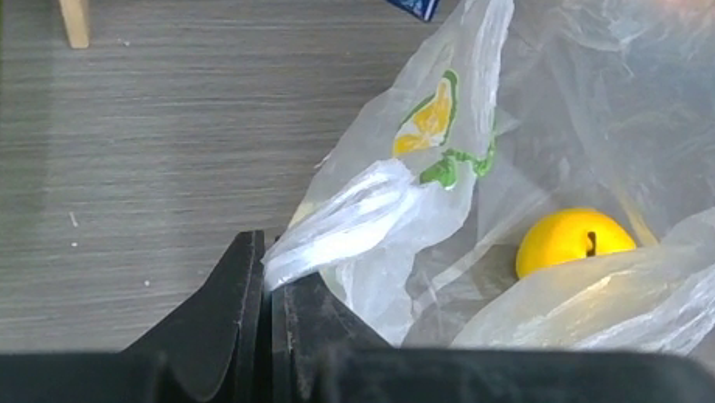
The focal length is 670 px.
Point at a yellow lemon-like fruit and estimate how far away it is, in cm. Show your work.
Pixel: (575, 234)
Edges: (518, 250), (617, 224)
Span in pixels = √((617 - 518)² + (250 - 224)²) = 102 px
Real span ≈ 6.7 cm
Distance from the camera = focal length · real span / span in pixels = 670 · 6.7 / 102 = 44.0 cm
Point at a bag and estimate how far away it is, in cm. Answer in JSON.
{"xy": [662, 80], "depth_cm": 39.6}
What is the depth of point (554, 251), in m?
0.446
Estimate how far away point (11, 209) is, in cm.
45.7
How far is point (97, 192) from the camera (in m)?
0.470
